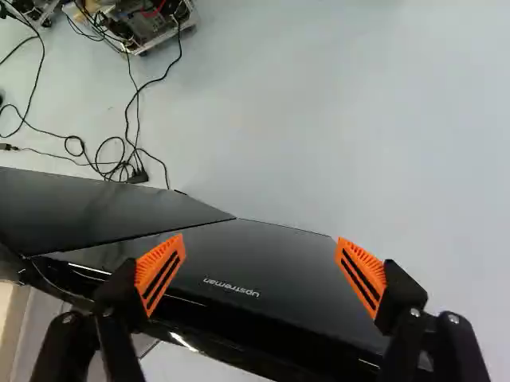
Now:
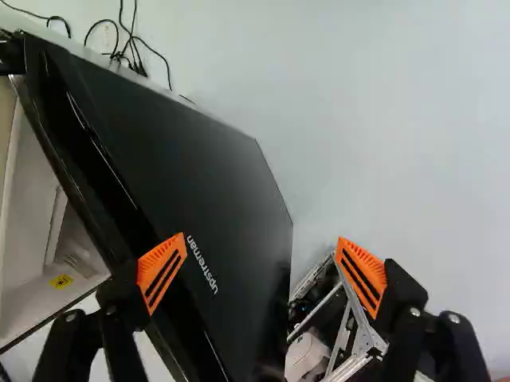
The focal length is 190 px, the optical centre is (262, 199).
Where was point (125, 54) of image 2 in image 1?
[130, 162]
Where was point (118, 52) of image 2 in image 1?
[124, 161]
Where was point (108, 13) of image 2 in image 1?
[116, 130]
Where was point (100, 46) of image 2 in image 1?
[110, 156]
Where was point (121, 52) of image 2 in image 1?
[126, 161]
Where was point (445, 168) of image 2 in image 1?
[421, 226]
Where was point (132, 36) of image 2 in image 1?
[136, 148]
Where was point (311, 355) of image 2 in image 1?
out of view
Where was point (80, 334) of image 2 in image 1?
on the gripper
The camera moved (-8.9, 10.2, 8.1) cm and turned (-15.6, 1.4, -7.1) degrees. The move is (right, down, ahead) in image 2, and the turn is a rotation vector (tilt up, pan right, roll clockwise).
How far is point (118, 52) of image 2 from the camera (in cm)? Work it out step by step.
Same point in image 1: (124, 161)
Lens distortion: too large to triangulate
Depth by eye: about 94.0 cm
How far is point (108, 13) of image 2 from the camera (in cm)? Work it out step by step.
Same point in image 1: (116, 130)
Lens distortion: too large to triangulate
Depth by eye: about 90.8 cm
